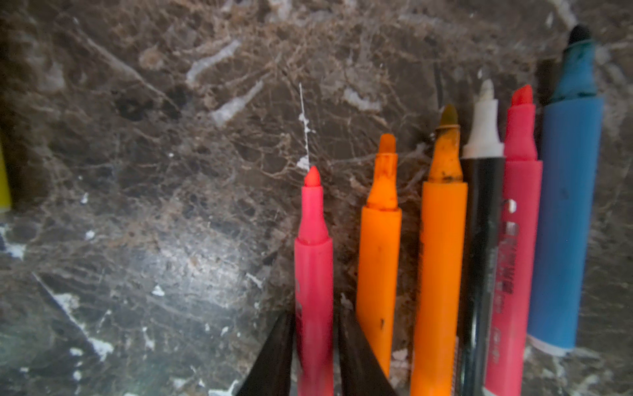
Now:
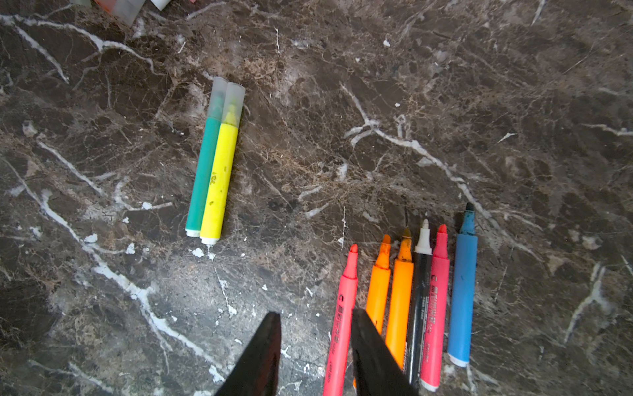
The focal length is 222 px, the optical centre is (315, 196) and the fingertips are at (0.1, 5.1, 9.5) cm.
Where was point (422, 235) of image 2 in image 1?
[481, 117]
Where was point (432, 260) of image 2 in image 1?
[506, 168]
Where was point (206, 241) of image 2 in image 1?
out of view
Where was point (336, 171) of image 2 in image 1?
out of view
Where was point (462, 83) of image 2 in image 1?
out of view
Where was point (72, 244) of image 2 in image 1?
out of view
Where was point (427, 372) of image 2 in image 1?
[497, 380]
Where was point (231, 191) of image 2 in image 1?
[10, 90]
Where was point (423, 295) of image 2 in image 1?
[491, 246]
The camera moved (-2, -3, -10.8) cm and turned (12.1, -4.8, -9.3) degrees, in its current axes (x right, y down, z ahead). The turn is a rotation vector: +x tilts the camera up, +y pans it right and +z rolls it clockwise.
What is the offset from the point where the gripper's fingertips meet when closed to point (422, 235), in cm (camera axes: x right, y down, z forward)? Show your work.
In image 1: (481, 117)
Lens distortion: small
With the camera's turn undone = (481, 117) rotated by (-12.1, 4.8, 9.3) degrees = (512, 193)
Disparity in x = 512 − 422 = 90 px
Pixels from centre = 512 − 315 = 197 px
Depth = (focal length × move right − pixels from centre × move ahead) / disparity = (222 × (-2) − 197 × (-10.8)) / 90 = (-444 − (-2127.6)) / 90 = 1683.6 / 90 = 18.7 cm
Right of the camera ≈ 9.1 cm
Down from the camera ≈ 3.0 cm
From the fingertips = (right, down, depth) − fingertips = (9.1, 3.0, 18.7) − (0.1, 5.1, 9.5) = (9.0, -2.1, 9.2) cm
Is that point where the fingertips would close? no
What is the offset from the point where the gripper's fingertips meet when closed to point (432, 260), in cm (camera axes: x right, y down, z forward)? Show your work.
In image 1: (506, 168)
Lens distortion: small
With the camera's turn undone = (506, 168) rotated by (-12.1, 4.8, 9.3) degrees = (542, 250)
Disparity in x = 542 − 432 = 110 px
Pixels from centre = 542 − 315 = 227 px
Depth = (focal length × move right − pixels from centre × move ahead) / disparity = (222 × (-2) − 227 × (-10.8)) / 110 = (-444 − (-2451.6)) / 110 = 2007.6 / 110 = 18.3 cm
Right of the camera ≈ 9.7 cm
Down from the camera ≈ 4.9 cm
From the fingertips = (right, down, depth) − fingertips = (9.7, 4.9, 18.3) − (0.1, 5.1, 9.5) = (9.6, -0.2, 8.8) cm
Is that point where the fingertips would close? no
